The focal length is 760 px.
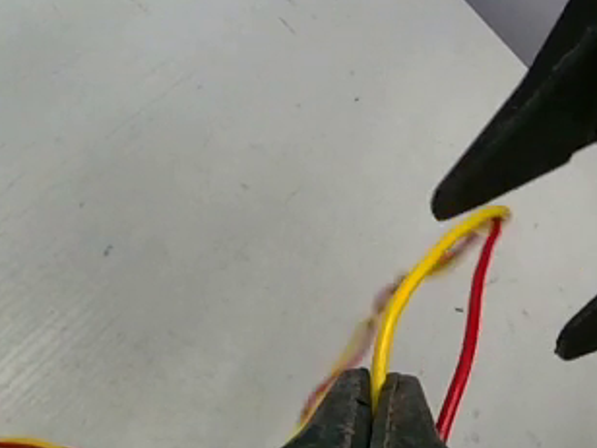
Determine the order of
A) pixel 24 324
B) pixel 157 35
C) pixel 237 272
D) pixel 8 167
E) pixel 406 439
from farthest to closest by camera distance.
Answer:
1. pixel 157 35
2. pixel 237 272
3. pixel 8 167
4. pixel 24 324
5. pixel 406 439

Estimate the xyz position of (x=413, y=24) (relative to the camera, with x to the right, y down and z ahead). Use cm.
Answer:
(9.5, -16.0, 62.6)

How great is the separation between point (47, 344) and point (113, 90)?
0.157 meters

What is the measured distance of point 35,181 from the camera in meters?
0.414

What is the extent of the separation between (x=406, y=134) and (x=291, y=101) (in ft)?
0.306

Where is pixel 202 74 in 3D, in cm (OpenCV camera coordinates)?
(-5.7, -9.1, 49.9)

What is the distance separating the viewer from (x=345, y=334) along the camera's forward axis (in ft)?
1.515

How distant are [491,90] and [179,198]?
0.315 m

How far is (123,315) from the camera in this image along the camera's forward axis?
402mm

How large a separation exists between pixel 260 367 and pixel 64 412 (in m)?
0.105

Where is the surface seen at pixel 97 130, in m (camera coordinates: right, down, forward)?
(-0.108, -0.050, 0.445)

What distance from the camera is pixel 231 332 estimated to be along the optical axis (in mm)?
427

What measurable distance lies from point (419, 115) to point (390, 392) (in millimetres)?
475

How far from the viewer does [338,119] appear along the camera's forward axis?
53.8 centimetres

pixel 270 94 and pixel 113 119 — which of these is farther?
pixel 270 94

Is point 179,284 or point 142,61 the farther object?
point 142,61

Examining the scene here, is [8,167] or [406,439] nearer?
[406,439]

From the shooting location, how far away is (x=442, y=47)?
632 mm

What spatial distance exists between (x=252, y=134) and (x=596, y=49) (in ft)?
1.016

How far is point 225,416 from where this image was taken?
40.2 centimetres

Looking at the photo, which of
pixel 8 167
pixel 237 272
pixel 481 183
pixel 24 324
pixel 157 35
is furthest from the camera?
pixel 157 35

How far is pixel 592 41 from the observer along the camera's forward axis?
205 mm

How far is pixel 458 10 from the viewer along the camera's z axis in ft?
2.187
